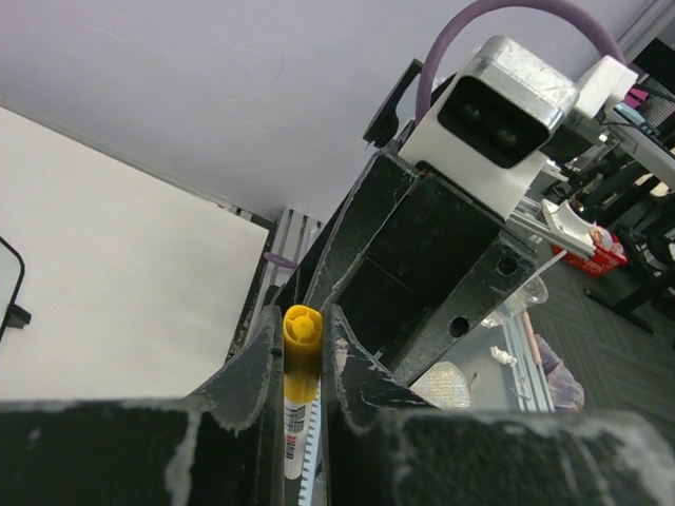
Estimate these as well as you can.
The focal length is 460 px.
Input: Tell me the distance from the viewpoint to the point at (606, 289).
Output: 134.1 in
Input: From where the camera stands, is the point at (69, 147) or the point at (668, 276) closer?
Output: the point at (69, 147)
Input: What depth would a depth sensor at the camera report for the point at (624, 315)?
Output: 128.0 in
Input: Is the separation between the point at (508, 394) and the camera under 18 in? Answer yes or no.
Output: no
